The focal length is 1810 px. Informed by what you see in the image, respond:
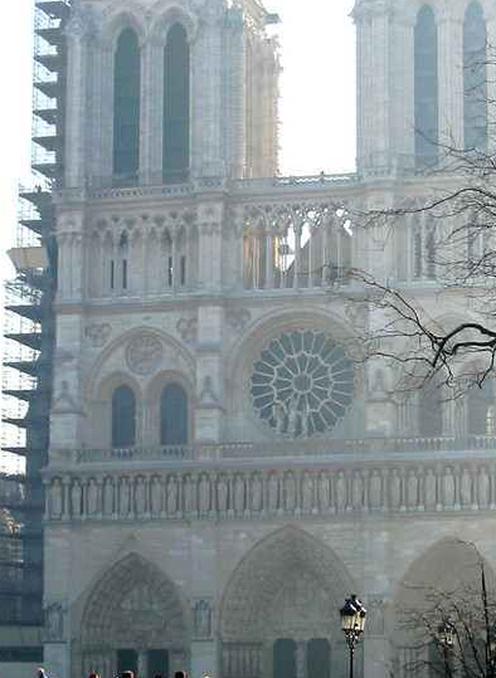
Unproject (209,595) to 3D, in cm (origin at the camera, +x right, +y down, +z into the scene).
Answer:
(-110, 736, 5176)

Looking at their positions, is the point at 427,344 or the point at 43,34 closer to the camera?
the point at 427,344

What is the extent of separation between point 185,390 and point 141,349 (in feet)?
6.16

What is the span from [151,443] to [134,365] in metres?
2.47

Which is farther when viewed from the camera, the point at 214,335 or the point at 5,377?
the point at 5,377

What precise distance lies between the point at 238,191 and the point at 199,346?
195 inches

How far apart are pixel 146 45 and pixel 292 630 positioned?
18938 mm

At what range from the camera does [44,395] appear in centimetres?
6174

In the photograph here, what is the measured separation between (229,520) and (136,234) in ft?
31.3

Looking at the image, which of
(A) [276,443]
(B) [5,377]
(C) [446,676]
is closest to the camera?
(C) [446,676]

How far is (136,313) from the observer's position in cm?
5496

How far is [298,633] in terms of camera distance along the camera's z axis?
52.9 metres

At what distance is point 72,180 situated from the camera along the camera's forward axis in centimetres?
5598

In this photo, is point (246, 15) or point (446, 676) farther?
point (246, 15)

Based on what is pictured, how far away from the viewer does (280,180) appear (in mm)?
54610

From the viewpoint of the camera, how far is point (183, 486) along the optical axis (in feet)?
173

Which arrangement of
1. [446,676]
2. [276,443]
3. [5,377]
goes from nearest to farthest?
[446,676]
[276,443]
[5,377]

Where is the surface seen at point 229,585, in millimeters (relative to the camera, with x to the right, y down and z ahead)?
(-527, 7103, 52007)

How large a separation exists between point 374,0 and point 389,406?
12.6m

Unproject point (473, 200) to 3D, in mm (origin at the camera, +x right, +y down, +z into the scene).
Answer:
(2674, -1639, 21408)

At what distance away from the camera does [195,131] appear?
55.9m

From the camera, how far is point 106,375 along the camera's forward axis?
181ft

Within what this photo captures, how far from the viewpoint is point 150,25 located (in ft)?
188
